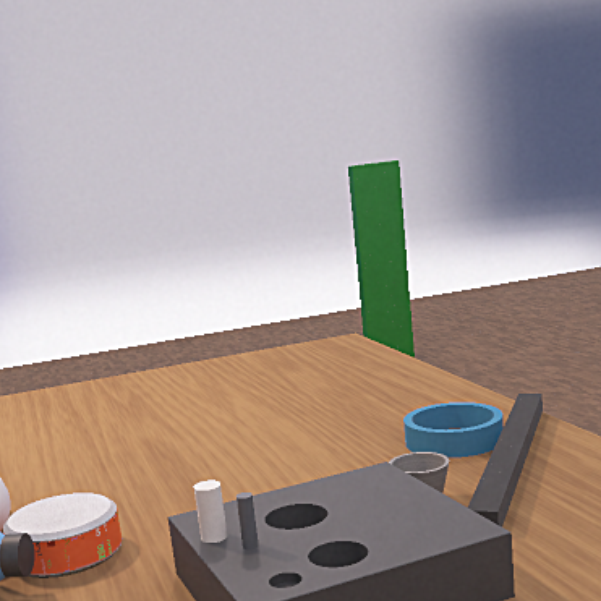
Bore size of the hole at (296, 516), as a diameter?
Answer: about 1.7 inches
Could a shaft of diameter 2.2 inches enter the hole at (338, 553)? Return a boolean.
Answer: false
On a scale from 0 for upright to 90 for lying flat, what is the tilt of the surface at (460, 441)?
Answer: about 0°
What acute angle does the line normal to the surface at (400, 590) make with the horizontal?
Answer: about 0°
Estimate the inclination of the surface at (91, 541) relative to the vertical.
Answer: about 0°
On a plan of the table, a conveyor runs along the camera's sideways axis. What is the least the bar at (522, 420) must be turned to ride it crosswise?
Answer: about 21°
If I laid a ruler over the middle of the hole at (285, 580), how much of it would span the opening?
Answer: about 0.8 inches
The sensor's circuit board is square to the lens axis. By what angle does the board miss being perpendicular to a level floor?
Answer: about 10°
